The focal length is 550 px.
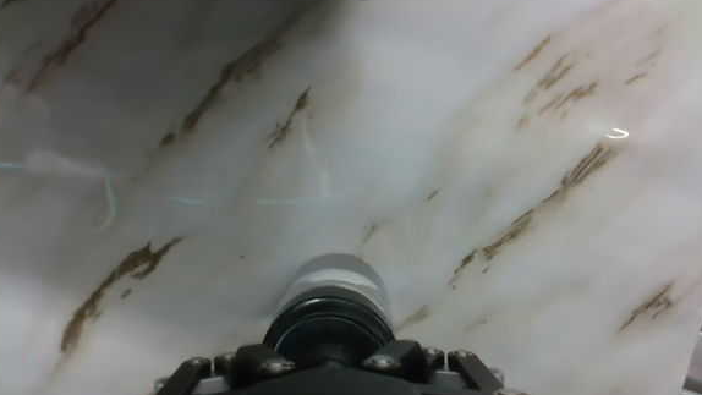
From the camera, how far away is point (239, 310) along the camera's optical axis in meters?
0.356

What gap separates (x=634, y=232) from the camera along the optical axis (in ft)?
1.140

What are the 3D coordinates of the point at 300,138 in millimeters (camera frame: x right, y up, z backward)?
(-32, 37, -348)

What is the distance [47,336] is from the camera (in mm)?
359

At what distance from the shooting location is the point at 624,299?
350 mm

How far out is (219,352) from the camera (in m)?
0.357

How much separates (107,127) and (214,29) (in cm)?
9.3

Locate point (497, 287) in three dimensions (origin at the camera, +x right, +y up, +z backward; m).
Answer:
(0.092, -0.057, -0.352)

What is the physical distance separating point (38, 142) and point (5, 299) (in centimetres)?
10.5

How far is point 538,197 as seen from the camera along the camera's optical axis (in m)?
0.347

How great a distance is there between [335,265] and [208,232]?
9.0 centimetres

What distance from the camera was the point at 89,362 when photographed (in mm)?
360

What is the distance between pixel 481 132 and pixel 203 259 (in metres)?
0.194

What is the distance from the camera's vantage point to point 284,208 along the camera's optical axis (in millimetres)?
351

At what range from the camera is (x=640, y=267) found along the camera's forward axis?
13.73 inches

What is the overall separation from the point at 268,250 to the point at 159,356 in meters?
0.100

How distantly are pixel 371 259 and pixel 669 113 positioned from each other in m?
0.203

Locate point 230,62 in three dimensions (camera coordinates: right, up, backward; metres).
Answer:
(-0.076, 0.084, -0.345)
